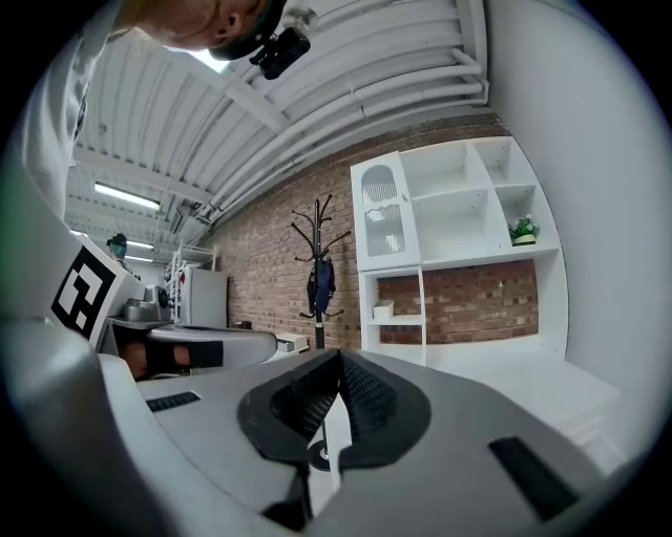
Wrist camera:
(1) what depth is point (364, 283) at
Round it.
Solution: ~31 in.
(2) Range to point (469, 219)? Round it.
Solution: ~30 in.
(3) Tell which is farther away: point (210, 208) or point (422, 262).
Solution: Point (210, 208).
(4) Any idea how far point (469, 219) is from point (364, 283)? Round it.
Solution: ~29 in.
